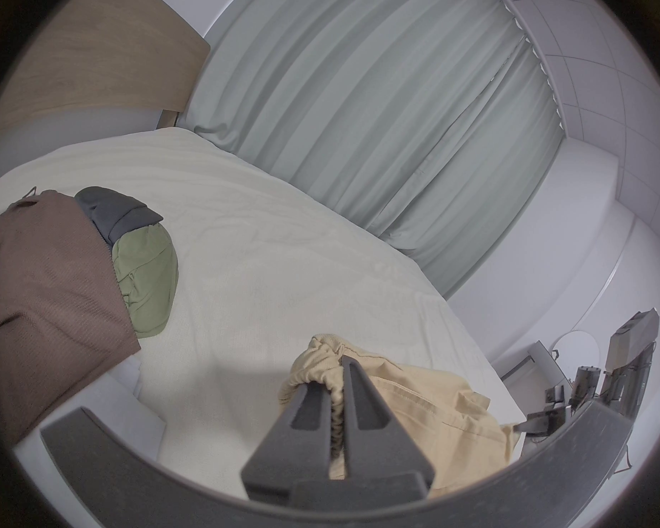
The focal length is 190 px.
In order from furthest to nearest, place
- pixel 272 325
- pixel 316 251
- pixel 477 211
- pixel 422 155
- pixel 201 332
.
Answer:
pixel 477 211, pixel 422 155, pixel 316 251, pixel 272 325, pixel 201 332

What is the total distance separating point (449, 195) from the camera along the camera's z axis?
1200 millimetres

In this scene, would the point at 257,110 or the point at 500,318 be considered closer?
the point at 257,110

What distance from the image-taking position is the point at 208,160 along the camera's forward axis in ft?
1.869

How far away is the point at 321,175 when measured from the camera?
104.5cm

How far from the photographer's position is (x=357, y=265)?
64.1 cm

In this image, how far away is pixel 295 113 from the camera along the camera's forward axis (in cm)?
81.2

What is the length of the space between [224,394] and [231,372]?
0.026 metres

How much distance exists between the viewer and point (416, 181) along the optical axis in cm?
110.9

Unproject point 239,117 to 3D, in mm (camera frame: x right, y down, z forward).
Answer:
(-486, -776, 765)

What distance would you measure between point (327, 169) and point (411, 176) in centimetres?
56.3

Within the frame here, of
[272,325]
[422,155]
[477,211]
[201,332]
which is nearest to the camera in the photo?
[201,332]

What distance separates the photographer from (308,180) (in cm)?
105.7

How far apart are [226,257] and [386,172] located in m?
1.127

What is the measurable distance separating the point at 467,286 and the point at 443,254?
1.955 feet

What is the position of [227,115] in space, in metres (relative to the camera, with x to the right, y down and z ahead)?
(-0.537, -0.770, 0.720)

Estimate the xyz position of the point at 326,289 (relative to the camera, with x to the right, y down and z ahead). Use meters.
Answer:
(-0.008, 0.058, 0.414)

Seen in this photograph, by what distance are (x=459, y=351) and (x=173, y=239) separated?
91.1 centimetres

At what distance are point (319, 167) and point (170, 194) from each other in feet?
2.851

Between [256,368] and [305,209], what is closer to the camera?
[256,368]

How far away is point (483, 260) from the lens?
5.372 ft

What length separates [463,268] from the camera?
167.0 cm

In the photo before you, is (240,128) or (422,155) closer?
(240,128)
